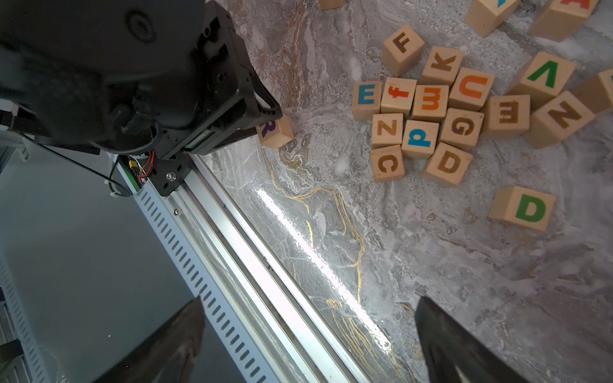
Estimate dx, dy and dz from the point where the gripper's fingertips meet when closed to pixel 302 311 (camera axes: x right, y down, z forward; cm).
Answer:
(-0.5, 8.9, 16.5)

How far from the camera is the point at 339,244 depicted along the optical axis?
0.833 feet

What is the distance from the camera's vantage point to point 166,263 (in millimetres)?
325

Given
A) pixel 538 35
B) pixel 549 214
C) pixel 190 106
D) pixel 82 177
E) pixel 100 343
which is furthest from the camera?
pixel 82 177

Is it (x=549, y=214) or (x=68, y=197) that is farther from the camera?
(x=68, y=197)

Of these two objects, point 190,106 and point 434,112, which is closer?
point 190,106

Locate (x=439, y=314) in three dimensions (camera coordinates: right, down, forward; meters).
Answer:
(0.049, 0.043, 0.078)

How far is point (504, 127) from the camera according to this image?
191mm

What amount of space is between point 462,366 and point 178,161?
365 mm

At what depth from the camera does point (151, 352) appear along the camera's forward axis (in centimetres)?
6.8

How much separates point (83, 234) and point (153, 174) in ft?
0.63

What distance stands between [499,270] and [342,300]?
0.16m

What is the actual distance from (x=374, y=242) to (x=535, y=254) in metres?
0.14

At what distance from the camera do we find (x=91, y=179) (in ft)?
1.28

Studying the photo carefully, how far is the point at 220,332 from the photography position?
290 mm

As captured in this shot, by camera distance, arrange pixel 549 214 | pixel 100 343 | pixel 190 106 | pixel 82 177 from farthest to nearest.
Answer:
pixel 82 177
pixel 100 343
pixel 549 214
pixel 190 106

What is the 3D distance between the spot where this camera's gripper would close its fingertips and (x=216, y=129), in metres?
0.14

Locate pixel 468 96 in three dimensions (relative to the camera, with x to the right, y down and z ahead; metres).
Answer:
(0.152, -0.080, 0.201)

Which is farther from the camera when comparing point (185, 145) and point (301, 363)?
point (301, 363)

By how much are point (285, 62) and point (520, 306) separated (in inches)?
14.22

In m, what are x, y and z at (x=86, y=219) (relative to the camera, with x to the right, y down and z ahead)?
(-0.395, 0.053, 0.386)

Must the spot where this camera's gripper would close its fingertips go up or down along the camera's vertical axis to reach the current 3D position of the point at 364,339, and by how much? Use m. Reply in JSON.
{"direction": "down", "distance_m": 0.105}

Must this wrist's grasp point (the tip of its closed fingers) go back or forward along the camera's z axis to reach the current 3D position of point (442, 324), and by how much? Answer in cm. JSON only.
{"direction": "back", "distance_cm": 2.1}

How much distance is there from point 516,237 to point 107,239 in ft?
1.85

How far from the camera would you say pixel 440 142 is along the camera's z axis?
206 mm

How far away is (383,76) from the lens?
0.26 m

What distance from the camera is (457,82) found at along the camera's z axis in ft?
0.67
